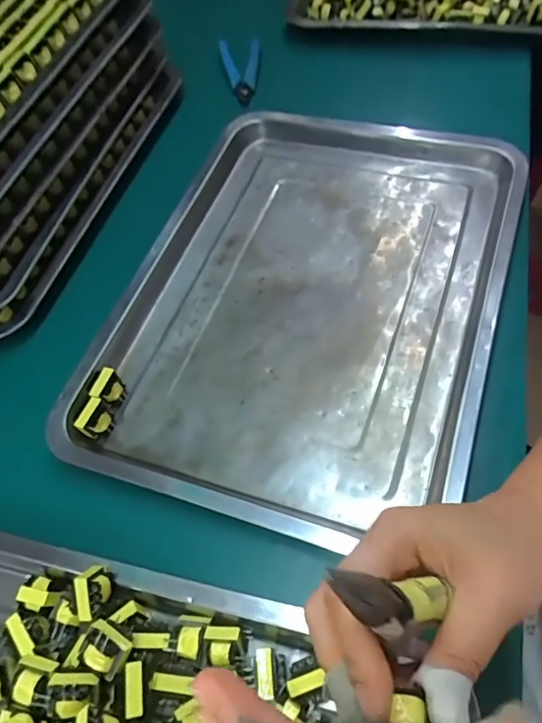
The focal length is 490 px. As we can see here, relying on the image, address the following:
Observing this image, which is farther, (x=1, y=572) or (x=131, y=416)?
(x=131, y=416)

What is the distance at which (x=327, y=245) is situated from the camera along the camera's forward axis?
17.54 inches

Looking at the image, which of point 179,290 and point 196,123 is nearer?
point 179,290

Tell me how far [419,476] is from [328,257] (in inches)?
8.32

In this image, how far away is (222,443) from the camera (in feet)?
1.166

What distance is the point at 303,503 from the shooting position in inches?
12.49

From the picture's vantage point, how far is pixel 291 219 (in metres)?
0.468

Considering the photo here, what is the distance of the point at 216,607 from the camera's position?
10.87 inches

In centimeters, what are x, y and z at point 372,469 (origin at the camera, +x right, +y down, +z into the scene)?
(6.8, 7.2, 32.3)

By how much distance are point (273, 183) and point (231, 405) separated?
0.804 feet

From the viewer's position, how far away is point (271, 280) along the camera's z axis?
43.2cm

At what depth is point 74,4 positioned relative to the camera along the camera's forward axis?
468mm

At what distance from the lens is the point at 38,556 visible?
1.016 feet

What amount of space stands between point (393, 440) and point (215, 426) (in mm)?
129

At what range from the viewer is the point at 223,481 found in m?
0.334

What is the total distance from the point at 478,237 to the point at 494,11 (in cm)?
32.0

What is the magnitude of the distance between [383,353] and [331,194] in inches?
7.36

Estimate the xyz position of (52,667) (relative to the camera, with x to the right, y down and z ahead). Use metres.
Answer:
(-0.115, 0.161, 0.261)

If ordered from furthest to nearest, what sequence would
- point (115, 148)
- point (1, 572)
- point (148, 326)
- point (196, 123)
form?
point (196, 123) → point (115, 148) → point (148, 326) → point (1, 572)

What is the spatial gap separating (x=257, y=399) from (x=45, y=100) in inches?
12.57

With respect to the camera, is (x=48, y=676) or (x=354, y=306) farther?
(x=354, y=306)

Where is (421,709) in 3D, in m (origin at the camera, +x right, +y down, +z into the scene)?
(0.053, 0.123, 0.166)

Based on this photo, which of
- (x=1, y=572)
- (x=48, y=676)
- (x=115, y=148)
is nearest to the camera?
(x=48, y=676)
